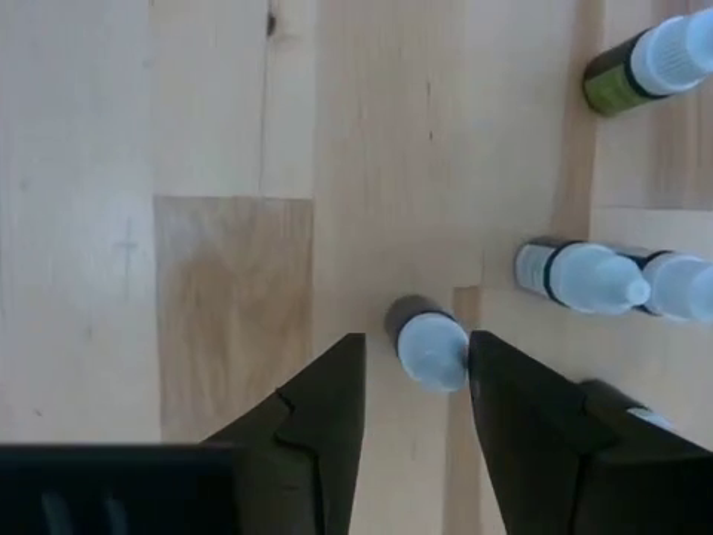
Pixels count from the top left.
(1) Which way, and how far, should the hand shift sideways to be centered on the small white-capped bottle at pixel x=698, y=294? [millimeters] Roughly is fine. Reply in plain English.
Solution: The lateral shift required before the jaws line up with the small white-capped bottle at pixel x=698, y=294 is 68 mm right.
(2) How far must you still advance to be level with the small white-capped bottle at pixel x=698, y=294? [millimeters] Roughly is fine. Reply in plain English.
Solution: The gripper's remaining advance to be level with the small white-capped bottle at pixel x=698, y=294 is 11 mm.
